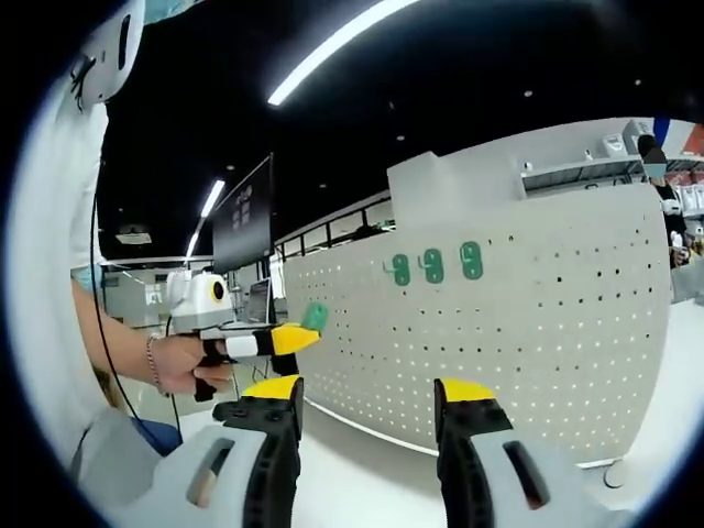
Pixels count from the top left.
Between the point at column 421, row 179 and the point at column 515, row 144, the one lying at greater depth is the point at column 421, row 179.
Between the point at column 189, row 231 and the point at column 532, row 150, the one lying at greater depth is the point at column 189, row 231.
The picture puts the point at column 207, row 303 at a depth of twenty-two centimetres.
Measured from the camera, the point at column 543, row 252 is twenty centimetres away.
The vector from the point at column 421, row 179 to the point at column 515, row 144 has a length of one hundred thirty-one centimetres.
The point at column 526, row 414 appears at a camera distance of twenty centimetres.
